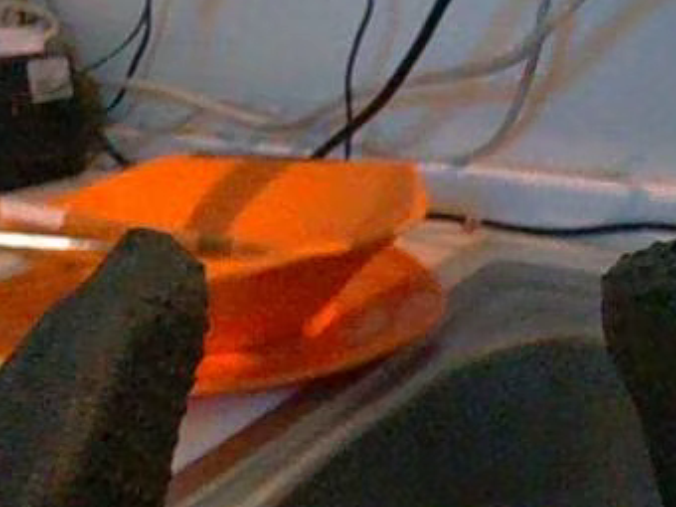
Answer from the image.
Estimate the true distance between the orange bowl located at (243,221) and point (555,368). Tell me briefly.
About 0.179 m, straight-line.
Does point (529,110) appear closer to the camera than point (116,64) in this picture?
yes
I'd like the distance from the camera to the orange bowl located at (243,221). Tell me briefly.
Somewhere near 0.433 m.
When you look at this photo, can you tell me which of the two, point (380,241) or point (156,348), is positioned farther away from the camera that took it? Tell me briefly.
My answer is point (380,241).
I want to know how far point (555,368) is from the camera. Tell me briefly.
Maybe 0.364 m.
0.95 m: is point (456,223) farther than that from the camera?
no
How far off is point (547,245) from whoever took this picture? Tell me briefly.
0.453 m or so.
